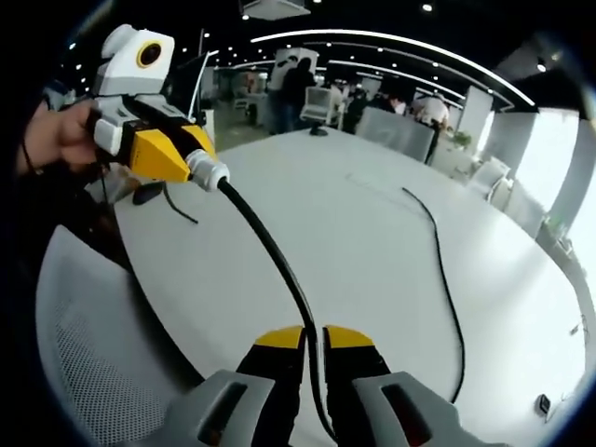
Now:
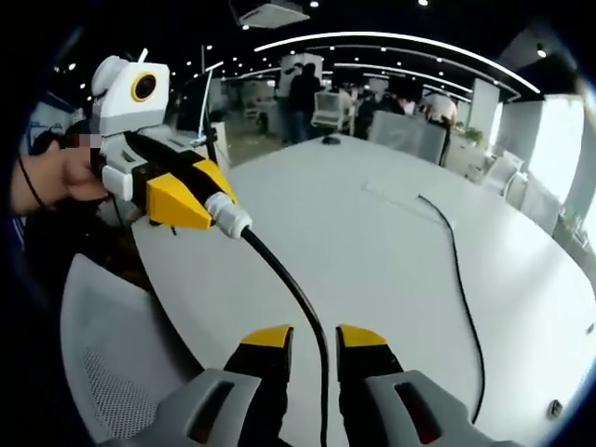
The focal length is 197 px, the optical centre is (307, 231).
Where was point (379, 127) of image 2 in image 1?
[368, 124]
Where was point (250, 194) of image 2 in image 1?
[234, 179]
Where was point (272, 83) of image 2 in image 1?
[264, 75]
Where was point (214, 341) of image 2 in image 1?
[193, 326]
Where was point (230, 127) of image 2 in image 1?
[218, 116]
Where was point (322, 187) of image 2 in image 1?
[307, 176]
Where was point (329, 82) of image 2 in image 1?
[321, 78]
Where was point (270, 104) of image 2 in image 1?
[260, 96]
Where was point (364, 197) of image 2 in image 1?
[349, 188]
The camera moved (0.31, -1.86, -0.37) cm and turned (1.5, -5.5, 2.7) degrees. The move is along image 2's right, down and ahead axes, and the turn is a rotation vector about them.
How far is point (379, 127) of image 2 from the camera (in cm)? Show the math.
Match in image 1: (368, 124)
Lens distortion: too large to triangulate
Depth by eye ≈ 98.5 cm
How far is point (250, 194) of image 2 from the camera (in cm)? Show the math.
Match in image 1: (234, 179)
Lens distortion: small
Corrected for the turn = (234, 179) rotated by (-1.5, 5.5, -2.7) degrees = (253, 189)
Disparity in y = 189 − 194 = -5 px, too small to triangulate
Depth by eye ≈ 52.9 cm
